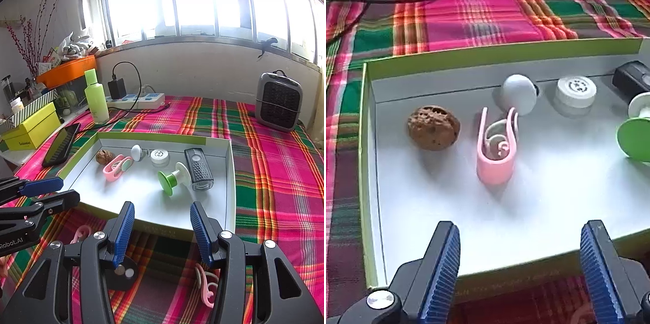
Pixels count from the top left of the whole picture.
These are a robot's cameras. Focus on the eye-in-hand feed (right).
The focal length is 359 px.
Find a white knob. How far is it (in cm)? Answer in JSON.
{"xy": [519, 92], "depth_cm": 22.1}
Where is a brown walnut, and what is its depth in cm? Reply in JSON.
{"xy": [434, 127], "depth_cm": 19.3}
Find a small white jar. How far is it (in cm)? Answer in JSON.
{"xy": [576, 92], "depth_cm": 22.9}
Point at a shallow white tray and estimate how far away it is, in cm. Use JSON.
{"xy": [558, 200], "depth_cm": 19.4}
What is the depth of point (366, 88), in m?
0.199
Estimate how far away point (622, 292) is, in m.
0.080
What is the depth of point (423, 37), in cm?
29.1
